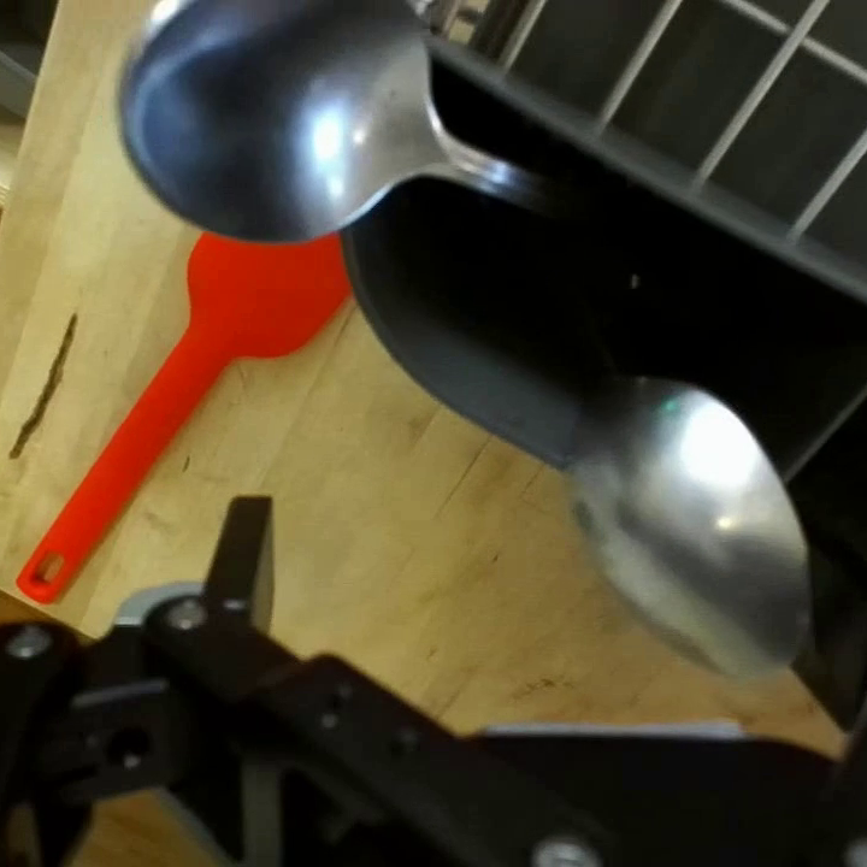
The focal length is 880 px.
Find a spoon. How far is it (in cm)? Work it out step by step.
Position in the image: (684, 509)
Edge pixels: (617, 379), (764, 673)
Size in pixels = √((764 − 617)² + (673 − 379)²) = 329 px
Real size ≈ 5.8 cm
Depth = focal length × real size / size in pixels = 880 × 5.8 / 329 = 15.5 cm
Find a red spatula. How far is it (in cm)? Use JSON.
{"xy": [266, 290], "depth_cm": 32.7}
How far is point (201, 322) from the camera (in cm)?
33.9
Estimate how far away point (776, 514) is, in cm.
14.8
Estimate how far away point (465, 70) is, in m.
0.14
